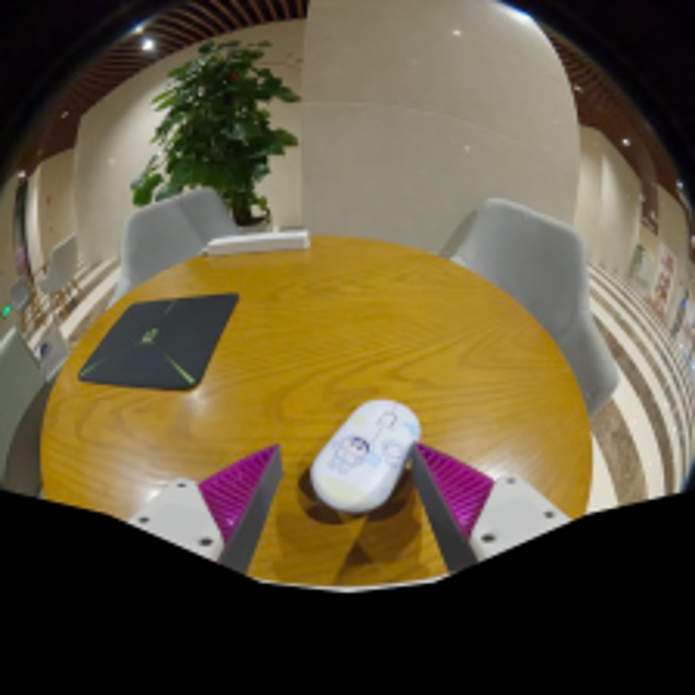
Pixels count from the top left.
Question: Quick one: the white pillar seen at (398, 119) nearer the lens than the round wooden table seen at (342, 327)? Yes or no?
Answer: no

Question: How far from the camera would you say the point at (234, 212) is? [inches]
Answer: 61.3 inches

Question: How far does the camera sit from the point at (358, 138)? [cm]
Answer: 76.2 centimetres

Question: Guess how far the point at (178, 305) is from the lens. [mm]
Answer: 379 millimetres

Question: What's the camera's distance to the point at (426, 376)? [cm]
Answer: 27.5 centimetres

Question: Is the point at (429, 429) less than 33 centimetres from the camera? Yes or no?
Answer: yes

